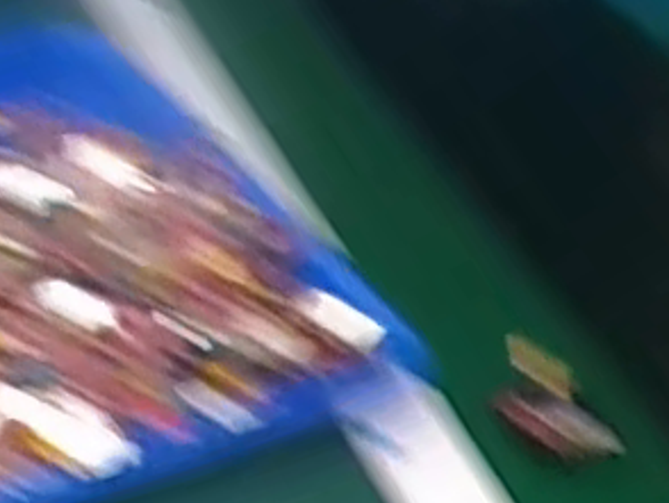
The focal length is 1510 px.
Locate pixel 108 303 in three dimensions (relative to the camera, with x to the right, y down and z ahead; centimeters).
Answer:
(-9.8, 2.3, 65.4)

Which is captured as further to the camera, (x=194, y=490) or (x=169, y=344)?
(x=169, y=344)

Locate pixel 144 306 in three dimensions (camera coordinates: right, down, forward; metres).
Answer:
(-0.082, 0.024, 0.653)

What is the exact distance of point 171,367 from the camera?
0.632 m

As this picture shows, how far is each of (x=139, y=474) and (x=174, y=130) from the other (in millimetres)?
223

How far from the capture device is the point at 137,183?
719mm

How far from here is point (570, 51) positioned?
1.446m

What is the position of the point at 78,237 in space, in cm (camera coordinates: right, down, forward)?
(-11.7, -0.6, 69.0)

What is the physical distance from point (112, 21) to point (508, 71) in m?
0.623

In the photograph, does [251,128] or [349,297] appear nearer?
[349,297]

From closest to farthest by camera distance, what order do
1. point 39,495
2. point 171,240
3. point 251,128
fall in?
1. point 39,495
2. point 171,240
3. point 251,128

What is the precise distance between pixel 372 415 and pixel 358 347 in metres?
0.033

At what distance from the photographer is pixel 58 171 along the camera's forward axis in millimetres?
712

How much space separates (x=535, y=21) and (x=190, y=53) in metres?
0.609

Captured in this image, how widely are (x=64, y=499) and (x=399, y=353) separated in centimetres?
16.1

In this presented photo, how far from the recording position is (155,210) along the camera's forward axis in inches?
27.95

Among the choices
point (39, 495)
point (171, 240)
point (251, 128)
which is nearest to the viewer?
point (39, 495)

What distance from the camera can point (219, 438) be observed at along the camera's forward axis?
0.600m

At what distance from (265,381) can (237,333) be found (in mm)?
26

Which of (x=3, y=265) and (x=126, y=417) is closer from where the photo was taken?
(x=126, y=417)

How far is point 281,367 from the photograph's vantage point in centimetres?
63.5

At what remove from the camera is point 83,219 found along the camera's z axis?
70.3 cm

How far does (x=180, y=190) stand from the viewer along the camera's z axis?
0.721m
